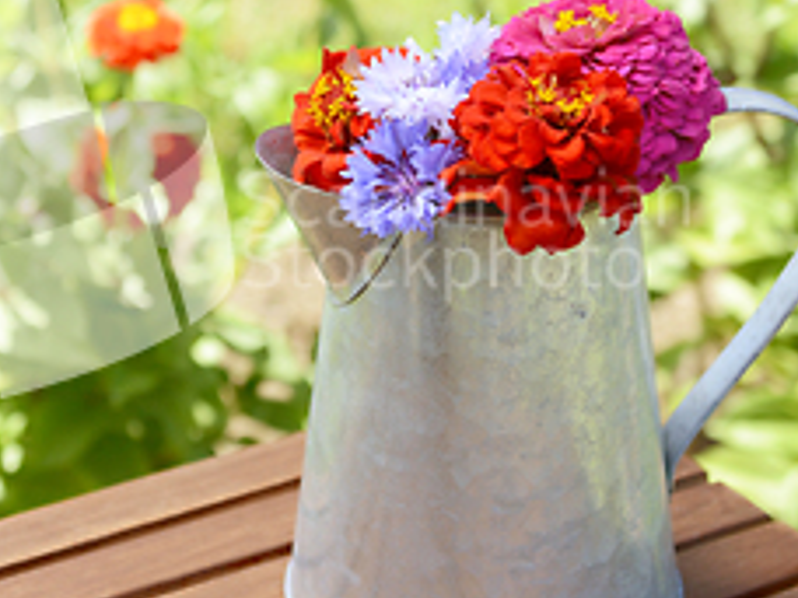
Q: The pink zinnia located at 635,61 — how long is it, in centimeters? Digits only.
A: 7.3
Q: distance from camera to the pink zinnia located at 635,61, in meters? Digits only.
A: 0.700
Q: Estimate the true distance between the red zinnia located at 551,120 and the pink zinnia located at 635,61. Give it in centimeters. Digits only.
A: 4.4
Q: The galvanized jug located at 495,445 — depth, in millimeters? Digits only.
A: 733
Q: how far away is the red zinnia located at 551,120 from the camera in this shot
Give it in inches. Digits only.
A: 26.7
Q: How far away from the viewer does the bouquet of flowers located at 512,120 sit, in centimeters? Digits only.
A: 67.8
